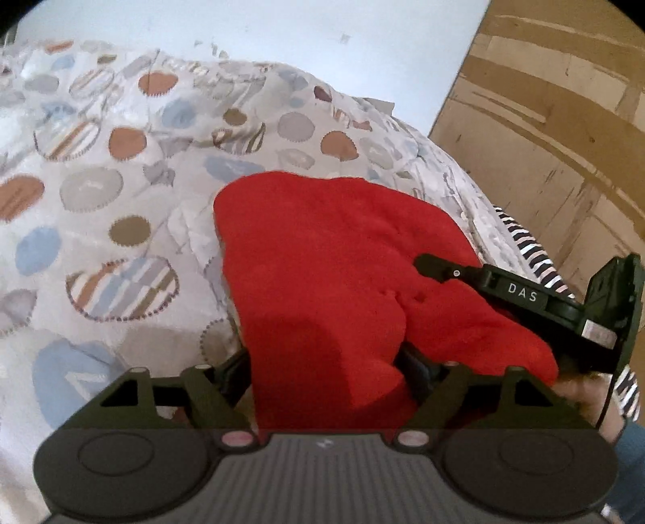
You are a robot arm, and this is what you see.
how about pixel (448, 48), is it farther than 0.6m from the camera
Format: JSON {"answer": true}
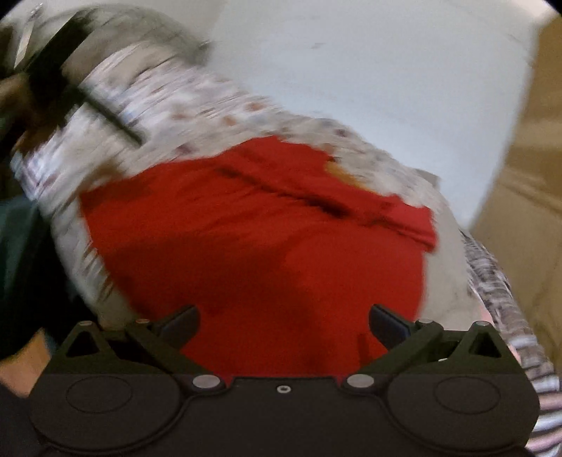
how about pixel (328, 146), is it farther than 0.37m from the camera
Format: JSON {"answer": true}
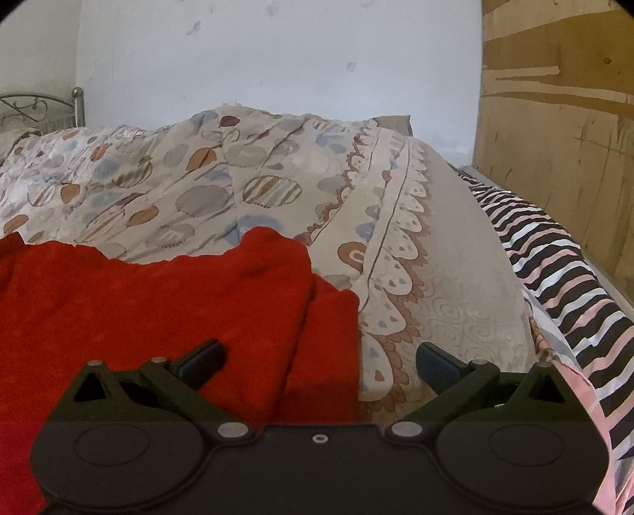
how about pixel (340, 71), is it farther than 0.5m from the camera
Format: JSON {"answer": true}
